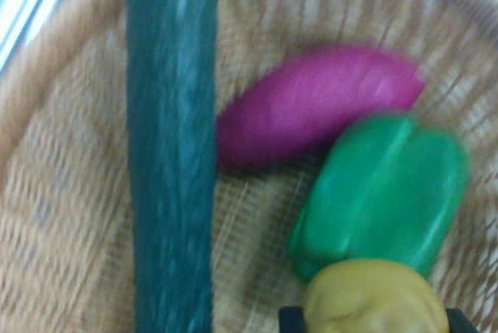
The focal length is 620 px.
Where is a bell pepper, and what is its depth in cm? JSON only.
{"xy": [387, 193], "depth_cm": 25.1}
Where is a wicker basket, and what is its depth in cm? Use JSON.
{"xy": [37, 264], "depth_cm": 30.9}
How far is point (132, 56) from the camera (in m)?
0.258
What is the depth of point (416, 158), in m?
0.253
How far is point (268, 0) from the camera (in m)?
0.324
